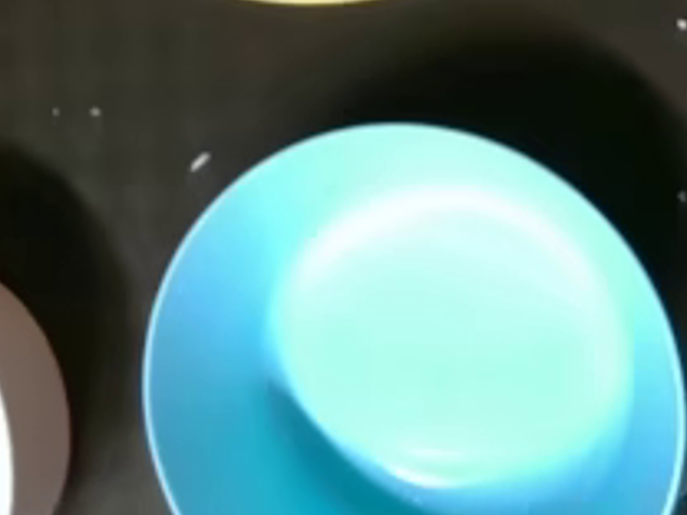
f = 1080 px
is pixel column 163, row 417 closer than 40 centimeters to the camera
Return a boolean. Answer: true
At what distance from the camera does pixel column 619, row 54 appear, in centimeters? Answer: 25.7
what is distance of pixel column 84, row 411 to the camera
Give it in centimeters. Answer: 31.1
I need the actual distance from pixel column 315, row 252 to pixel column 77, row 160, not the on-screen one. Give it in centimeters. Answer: 7.9
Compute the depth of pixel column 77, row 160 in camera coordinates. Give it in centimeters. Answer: 30.7
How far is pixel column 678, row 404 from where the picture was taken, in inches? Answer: 8.5
